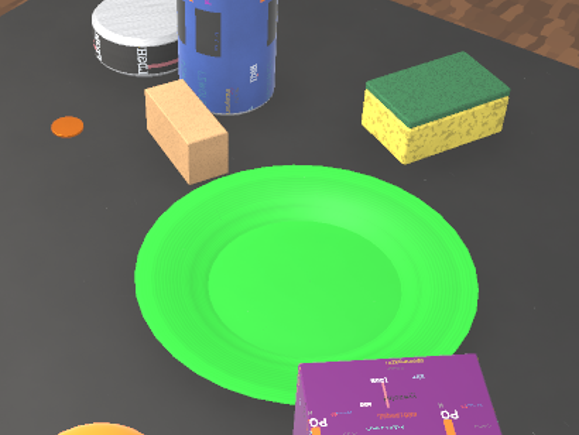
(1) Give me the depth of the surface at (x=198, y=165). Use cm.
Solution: Roughly 74.3 centimetres.
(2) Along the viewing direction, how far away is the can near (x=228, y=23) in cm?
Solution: I'd say 75.8 centimetres.
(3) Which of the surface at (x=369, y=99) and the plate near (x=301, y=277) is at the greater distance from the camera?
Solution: I'd go with the surface at (x=369, y=99).
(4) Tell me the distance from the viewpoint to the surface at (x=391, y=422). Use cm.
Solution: Approximately 51.6 centimetres.
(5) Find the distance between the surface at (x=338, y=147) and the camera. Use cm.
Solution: 79.0 centimetres from the camera.
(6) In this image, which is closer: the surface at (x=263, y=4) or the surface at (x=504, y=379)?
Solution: The surface at (x=504, y=379), I think.
